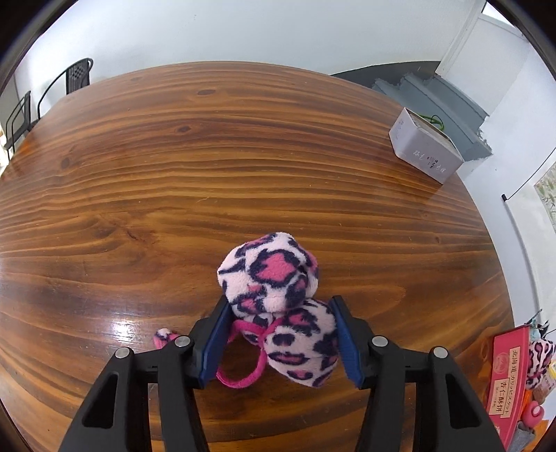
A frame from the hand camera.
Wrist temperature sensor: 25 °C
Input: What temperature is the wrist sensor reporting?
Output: The wrist sensor is reporting 25 °C.
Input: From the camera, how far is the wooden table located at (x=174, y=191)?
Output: ~6 in
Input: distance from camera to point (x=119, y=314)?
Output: ~4 in
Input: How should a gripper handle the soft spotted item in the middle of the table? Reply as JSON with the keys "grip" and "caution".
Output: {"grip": "close gently around the thickest part of the fabric", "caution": "avoid snagging or pulling the thin pink cord"}
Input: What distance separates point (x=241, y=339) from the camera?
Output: ~5 in
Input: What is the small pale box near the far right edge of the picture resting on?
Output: The pale box is resting on the wooden table.
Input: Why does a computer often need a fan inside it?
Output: A fan moves hot air away so that the processor and other parts don't overheat.
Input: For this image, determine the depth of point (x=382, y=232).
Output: ~7 in
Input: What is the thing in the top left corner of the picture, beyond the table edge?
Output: A black chair
